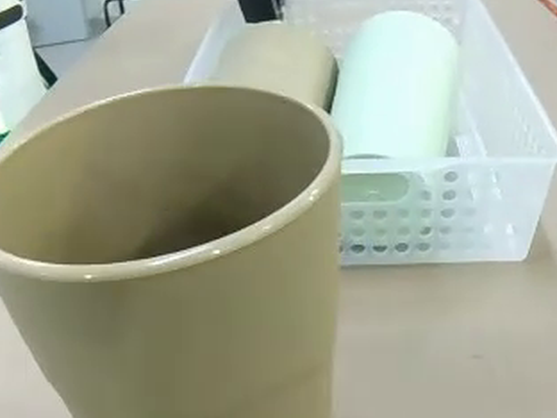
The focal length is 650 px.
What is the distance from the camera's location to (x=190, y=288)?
0.112 metres

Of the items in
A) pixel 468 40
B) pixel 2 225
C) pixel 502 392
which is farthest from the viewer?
pixel 468 40

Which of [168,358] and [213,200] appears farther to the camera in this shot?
[213,200]

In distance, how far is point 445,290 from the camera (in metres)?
0.334

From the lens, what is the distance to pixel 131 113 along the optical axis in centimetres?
17.4

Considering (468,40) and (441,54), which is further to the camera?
(468,40)

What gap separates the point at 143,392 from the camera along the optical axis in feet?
0.411

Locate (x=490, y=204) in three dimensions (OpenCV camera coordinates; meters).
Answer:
(0.107, -0.004, 0.318)

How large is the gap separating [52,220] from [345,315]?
0.191 meters

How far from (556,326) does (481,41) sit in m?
0.261

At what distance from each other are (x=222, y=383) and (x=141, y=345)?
0.80 inches

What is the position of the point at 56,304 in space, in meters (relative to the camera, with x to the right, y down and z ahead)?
(-0.041, 0.016, 0.113)

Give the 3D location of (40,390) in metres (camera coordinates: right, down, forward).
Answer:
(-0.121, 0.087, 0.301)

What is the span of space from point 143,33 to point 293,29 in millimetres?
438

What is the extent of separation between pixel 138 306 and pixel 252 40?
1.090 feet

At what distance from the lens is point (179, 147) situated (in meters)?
0.180

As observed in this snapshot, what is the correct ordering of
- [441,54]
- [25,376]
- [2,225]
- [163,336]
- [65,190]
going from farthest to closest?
[441,54] > [25,376] > [65,190] > [2,225] > [163,336]

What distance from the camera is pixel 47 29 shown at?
3690 mm

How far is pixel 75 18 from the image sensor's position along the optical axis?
11.962ft

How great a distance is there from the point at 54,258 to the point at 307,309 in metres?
0.075

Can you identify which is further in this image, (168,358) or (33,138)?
(33,138)

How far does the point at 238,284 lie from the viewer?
11.7 centimetres

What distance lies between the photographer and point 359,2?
52.8cm
